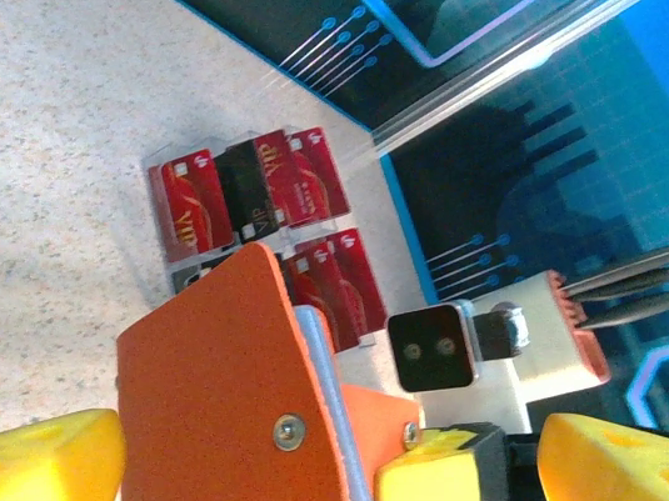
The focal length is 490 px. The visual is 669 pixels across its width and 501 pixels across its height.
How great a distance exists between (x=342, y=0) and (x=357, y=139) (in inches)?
8.87

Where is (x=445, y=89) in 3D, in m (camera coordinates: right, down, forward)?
(0.195, -0.283, 0.863)

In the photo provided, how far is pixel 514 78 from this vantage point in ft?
2.72

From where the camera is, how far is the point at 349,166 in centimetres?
74.6

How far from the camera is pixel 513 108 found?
0.82 meters

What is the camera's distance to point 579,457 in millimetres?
81

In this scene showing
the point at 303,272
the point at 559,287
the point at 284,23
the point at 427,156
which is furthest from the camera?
the point at 427,156

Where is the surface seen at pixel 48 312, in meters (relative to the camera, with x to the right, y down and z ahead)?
(-0.172, 0.037, 0.285)

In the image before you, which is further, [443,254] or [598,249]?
[443,254]

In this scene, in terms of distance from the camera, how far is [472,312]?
9.51 inches

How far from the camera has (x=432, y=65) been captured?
813 millimetres

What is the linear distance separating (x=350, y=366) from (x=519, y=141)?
0.51 m

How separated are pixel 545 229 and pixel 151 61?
600 millimetres

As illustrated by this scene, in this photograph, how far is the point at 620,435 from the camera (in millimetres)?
81

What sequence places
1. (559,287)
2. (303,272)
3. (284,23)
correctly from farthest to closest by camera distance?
1. (284,23)
2. (559,287)
3. (303,272)

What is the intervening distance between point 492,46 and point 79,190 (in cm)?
70.8

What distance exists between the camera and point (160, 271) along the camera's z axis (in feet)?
1.20

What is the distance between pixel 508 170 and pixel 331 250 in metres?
0.52

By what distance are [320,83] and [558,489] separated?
0.76m

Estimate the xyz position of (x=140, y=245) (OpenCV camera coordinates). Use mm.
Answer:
(-146, -4, 362)

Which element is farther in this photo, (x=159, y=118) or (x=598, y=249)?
(x=598, y=249)

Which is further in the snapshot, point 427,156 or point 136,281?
point 427,156

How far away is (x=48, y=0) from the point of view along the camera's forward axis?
0.39 metres
